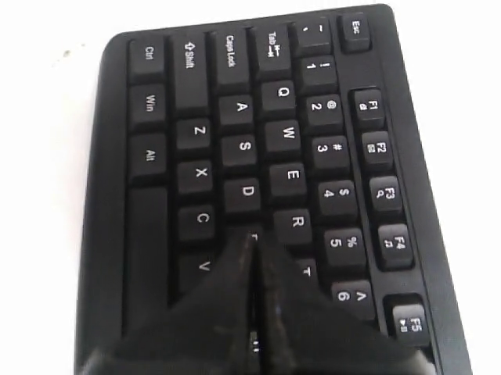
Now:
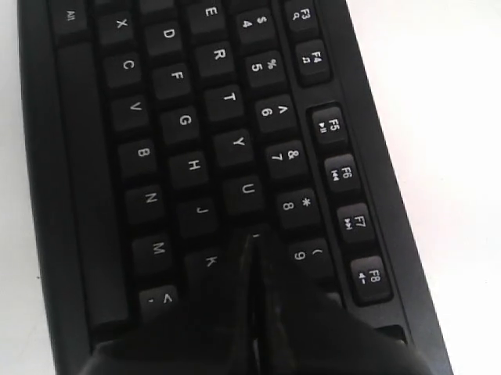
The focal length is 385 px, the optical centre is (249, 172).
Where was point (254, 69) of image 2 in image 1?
[333, 244]
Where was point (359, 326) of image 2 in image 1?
on the gripper
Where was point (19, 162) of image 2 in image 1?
[67, 293]
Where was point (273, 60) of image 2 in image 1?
[354, 237]
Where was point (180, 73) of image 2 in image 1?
[255, 236]
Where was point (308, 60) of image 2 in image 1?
[390, 244]
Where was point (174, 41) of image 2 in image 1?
[253, 199]
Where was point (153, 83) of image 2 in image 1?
[225, 241]
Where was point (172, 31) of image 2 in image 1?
[251, 189]
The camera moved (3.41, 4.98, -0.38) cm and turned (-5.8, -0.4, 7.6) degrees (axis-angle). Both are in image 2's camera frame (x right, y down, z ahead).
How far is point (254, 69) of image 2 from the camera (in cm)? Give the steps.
In image 1: (333, 244)
Lens distortion: small
With the camera's turn undone = (333, 244) rotated by (5.8, 0.4, -7.6) degrees = (341, 193)
Disparity in y = 193 - 69 = 124 px
Pixels from centre = 193 - 172 = 21 px
Depth = (focal length * move down - pixels from centre * move ahead) / disparity = (385 * 4.98 - 21 * (-0.38)) / 124 = (1917.3 - (-7.98)) / 124 = 1925.28 / 124 = 15.5 cm
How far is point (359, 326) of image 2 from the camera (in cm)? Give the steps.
In image 1: it moves with the camera, so can't triangulate
Estimated depth ~ 6.6 cm
